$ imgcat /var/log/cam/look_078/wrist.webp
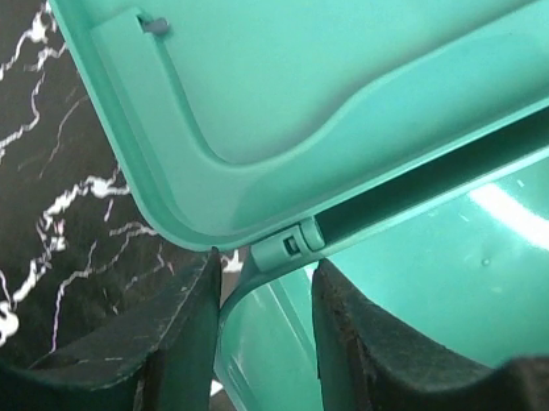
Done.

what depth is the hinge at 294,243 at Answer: 15.0 cm
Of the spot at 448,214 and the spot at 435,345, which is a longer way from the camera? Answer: The spot at 448,214
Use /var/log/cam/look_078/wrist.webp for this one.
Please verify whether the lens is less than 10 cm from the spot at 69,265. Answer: No
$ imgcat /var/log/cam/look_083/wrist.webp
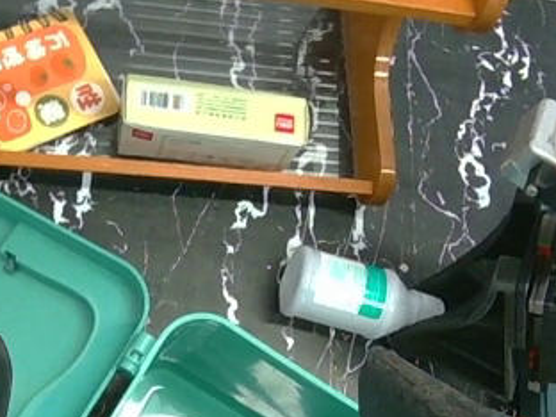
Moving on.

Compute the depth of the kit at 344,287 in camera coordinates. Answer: 43.0 cm
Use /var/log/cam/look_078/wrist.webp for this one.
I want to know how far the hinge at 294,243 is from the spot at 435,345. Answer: 6.9 cm
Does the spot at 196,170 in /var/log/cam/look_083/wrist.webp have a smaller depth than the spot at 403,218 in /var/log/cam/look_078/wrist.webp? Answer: No
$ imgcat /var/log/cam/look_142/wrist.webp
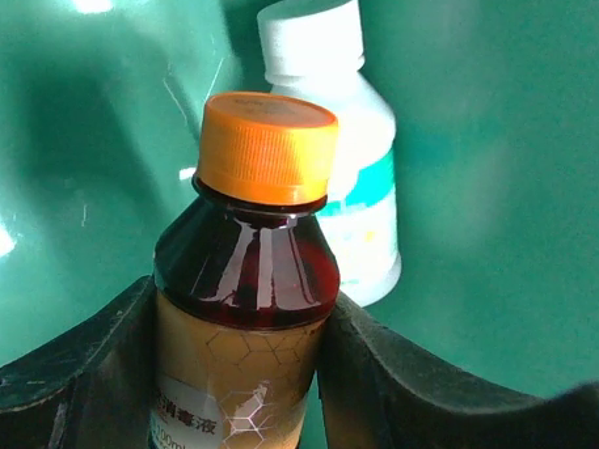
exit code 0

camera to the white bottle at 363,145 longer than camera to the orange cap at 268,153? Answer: Yes
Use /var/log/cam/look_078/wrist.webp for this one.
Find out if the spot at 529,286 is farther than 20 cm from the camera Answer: Yes
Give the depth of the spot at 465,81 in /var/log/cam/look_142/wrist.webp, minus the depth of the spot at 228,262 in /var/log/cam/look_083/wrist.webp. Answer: -32.4 cm
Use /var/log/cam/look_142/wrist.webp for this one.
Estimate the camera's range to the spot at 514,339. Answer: 16.0 cm
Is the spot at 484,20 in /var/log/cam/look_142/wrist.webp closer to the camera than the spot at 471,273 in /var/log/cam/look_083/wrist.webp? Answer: Yes
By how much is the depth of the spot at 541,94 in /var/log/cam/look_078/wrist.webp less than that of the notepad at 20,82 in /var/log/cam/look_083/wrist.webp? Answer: 29.4 cm
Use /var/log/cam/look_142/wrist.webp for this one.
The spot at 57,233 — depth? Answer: 16.6 cm
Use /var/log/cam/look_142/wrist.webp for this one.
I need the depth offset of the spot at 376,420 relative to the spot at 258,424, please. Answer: -3.9 cm
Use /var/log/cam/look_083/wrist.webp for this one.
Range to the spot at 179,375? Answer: 41.6 cm
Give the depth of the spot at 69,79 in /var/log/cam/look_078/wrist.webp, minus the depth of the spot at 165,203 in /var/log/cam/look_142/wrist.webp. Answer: 7.1 cm
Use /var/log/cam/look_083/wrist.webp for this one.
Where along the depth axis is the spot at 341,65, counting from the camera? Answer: 54.3 cm
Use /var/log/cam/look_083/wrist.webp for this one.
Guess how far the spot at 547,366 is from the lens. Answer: 39.4 cm
